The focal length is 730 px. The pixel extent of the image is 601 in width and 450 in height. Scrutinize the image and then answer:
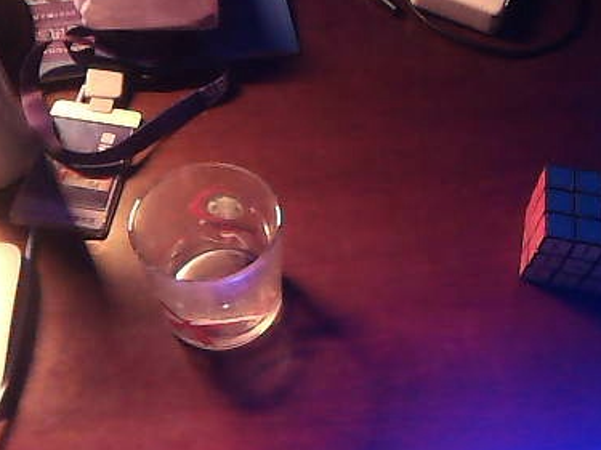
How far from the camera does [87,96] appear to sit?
1.832 feet

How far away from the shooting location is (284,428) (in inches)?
16.99

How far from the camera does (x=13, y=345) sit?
454 millimetres

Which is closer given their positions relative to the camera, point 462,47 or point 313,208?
point 313,208

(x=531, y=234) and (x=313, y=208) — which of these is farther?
(x=313, y=208)

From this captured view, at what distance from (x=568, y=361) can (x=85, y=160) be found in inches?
13.82

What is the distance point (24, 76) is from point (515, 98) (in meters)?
0.37

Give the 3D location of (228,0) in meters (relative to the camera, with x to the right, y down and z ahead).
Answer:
(-0.058, -0.184, 0.606)

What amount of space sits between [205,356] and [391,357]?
0.374ft

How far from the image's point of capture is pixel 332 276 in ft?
1.59

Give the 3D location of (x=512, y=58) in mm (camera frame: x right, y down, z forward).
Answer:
(177, -140, 592)

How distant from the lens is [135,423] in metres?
0.43

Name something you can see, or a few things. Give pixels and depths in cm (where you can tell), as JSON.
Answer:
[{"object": "glass", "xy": [204, 252]}, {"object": "cube", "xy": [580, 231], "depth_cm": 43.0}]

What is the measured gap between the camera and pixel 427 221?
0.51m

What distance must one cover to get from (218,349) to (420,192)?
180 millimetres

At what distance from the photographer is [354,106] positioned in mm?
564

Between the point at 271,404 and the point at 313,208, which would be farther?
the point at 313,208

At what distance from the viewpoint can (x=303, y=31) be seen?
0.61 metres
